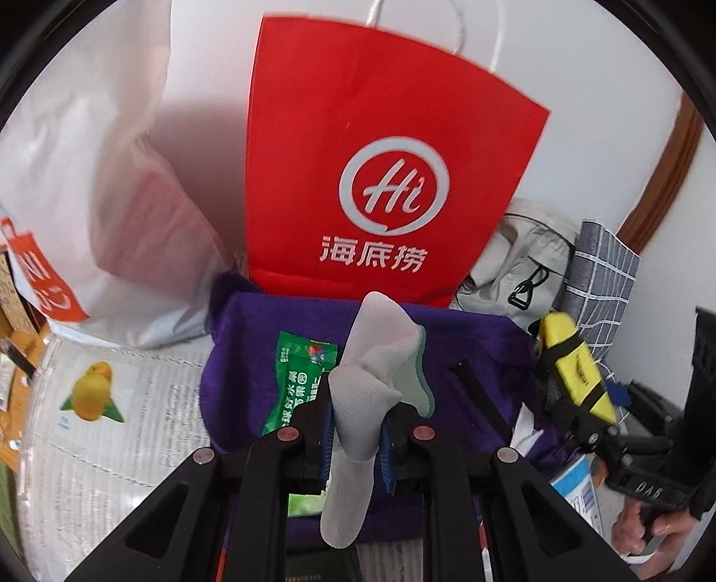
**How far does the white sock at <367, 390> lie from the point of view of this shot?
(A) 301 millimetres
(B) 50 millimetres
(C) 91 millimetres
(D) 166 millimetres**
C

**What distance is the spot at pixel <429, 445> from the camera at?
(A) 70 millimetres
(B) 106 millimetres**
A

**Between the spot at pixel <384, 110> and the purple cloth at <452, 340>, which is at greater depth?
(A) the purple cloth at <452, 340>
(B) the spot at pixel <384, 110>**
A

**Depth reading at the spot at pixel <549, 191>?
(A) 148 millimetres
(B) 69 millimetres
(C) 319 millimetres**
C

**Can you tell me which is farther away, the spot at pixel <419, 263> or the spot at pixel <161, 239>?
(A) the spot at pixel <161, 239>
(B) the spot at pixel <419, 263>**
B

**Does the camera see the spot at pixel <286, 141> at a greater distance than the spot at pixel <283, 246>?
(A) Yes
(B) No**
B

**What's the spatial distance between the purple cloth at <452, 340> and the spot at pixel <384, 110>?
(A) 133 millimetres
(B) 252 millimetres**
B

